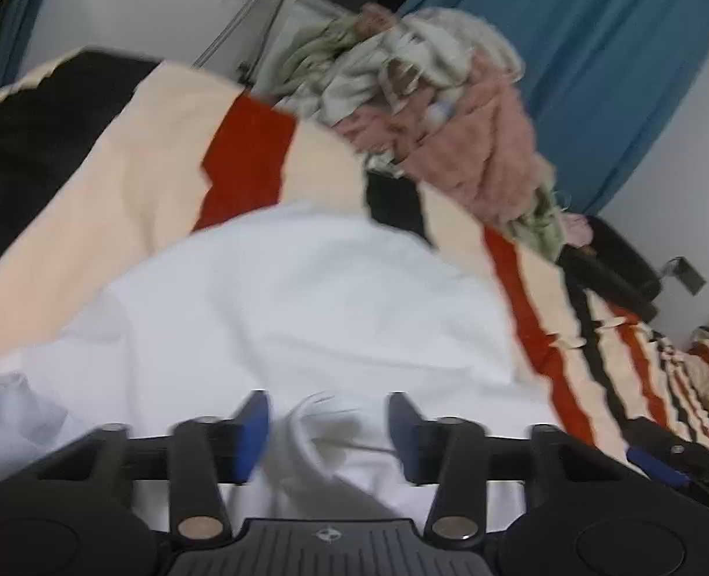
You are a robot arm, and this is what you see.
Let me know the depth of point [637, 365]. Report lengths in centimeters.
69.3 cm
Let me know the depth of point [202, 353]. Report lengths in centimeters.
18.7 cm
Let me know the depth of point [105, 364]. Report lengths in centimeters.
15.5 cm
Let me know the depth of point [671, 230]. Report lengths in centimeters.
159.0 cm
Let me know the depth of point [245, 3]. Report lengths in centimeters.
113.1 cm
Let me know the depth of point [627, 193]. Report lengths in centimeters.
187.6 cm
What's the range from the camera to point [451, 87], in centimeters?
109.8 cm
